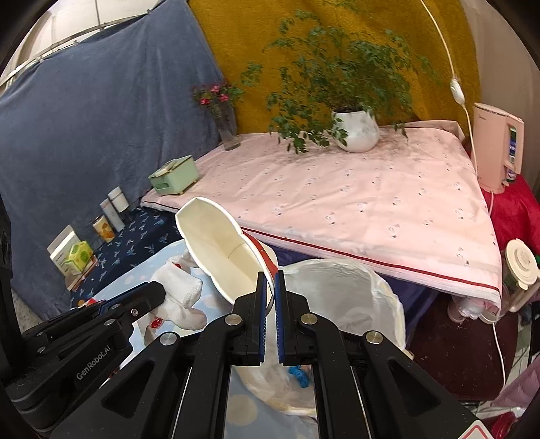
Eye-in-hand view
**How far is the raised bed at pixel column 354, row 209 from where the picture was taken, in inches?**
15.4 in

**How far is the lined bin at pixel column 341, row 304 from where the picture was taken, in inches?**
15.0 in

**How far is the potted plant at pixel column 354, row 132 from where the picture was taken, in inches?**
21.3 in

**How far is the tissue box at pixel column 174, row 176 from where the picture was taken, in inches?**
28.2 in

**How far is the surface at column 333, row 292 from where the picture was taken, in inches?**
14.5 in

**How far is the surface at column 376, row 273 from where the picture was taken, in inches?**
11.1 in

